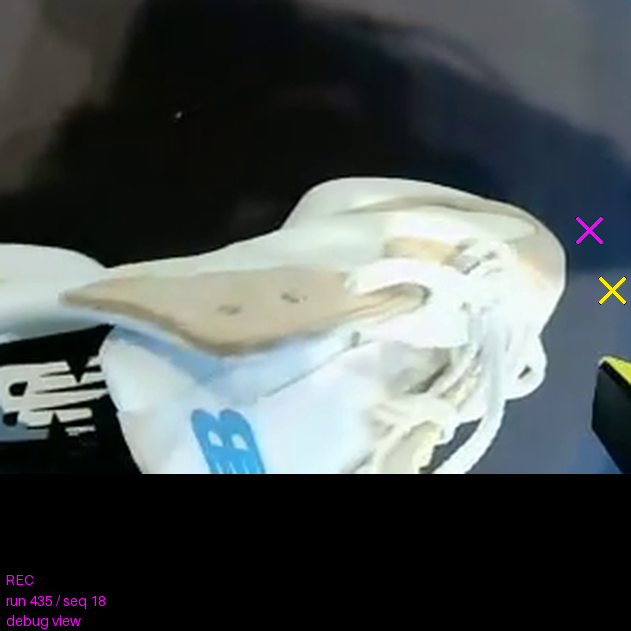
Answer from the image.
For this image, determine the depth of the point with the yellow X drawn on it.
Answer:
291 millimetres
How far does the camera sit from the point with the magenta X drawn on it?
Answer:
272 millimetres
